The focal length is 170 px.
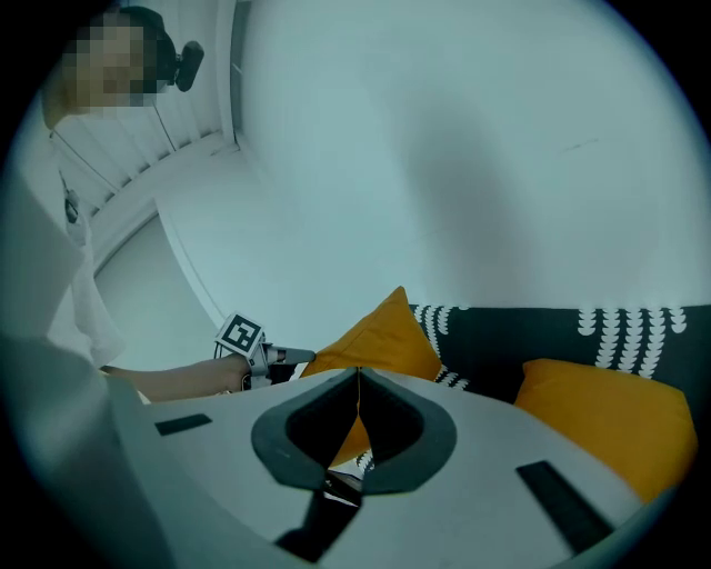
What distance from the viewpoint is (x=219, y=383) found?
0.210 metres

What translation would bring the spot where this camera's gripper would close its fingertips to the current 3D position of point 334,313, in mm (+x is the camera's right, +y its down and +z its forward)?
(-200, 220, 1423)

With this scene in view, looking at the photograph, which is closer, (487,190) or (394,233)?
(487,190)

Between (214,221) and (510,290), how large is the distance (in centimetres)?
201.7

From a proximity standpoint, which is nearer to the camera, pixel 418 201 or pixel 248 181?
pixel 418 201

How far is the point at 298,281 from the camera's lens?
1.478 meters

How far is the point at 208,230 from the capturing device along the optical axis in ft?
3.896

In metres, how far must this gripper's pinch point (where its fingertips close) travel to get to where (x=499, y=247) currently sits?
0.487

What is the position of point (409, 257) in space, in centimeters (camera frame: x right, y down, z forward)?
(20.6, -10.8, 64.5)

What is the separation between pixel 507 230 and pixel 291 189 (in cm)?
125.9

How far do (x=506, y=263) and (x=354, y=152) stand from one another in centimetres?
63.4

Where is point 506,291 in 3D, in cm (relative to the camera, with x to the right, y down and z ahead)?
(44.0, 2.1, 40.2)

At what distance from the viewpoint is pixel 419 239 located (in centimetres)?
56.5

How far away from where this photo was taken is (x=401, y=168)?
1.499 feet

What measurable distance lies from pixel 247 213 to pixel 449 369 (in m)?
1.896

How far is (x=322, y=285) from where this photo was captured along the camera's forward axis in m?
1.454

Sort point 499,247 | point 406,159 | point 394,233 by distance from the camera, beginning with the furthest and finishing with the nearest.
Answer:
point 394,233 → point 406,159 → point 499,247

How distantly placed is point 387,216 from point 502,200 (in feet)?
1.302

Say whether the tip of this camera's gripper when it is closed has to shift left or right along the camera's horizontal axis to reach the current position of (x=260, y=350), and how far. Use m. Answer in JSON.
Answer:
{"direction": "left", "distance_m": 0.164}

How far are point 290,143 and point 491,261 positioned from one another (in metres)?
1.184

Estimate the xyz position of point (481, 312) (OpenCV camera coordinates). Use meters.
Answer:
(0.418, 0.095, 0.487)

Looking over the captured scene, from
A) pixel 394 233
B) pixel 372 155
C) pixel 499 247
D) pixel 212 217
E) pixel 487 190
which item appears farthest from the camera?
pixel 212 217

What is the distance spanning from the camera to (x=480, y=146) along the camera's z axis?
0.265 m

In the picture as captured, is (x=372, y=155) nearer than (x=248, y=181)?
Yes

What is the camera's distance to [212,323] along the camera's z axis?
1.235 metres

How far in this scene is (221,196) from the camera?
4.042ft

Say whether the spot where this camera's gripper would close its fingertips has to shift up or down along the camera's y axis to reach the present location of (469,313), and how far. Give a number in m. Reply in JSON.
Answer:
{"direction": "down", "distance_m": 0.051}
